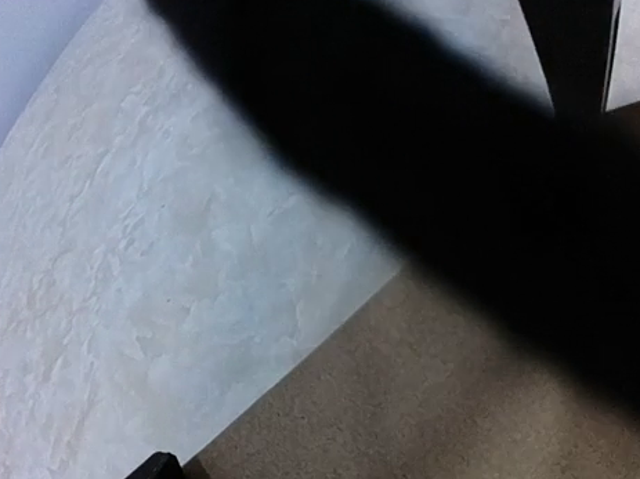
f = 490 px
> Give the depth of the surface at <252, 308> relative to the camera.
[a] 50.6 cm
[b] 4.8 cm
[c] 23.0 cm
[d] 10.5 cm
c
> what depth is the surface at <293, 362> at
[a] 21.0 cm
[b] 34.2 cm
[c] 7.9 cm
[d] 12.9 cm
a
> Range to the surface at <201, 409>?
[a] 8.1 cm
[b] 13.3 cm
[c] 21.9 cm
c
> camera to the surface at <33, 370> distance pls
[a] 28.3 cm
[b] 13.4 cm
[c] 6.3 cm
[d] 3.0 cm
a
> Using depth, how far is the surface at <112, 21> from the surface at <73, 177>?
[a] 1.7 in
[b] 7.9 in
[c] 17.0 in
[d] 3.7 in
b
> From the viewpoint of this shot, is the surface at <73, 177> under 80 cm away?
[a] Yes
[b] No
a
